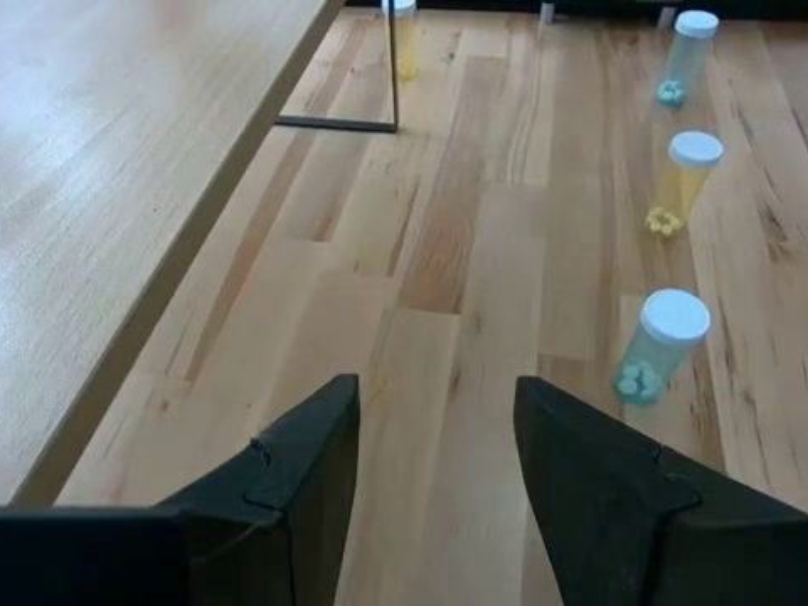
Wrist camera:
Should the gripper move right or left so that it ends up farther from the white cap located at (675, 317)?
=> left
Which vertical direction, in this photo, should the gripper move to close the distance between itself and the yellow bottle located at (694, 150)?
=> up
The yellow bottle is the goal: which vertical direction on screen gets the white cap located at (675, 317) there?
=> up
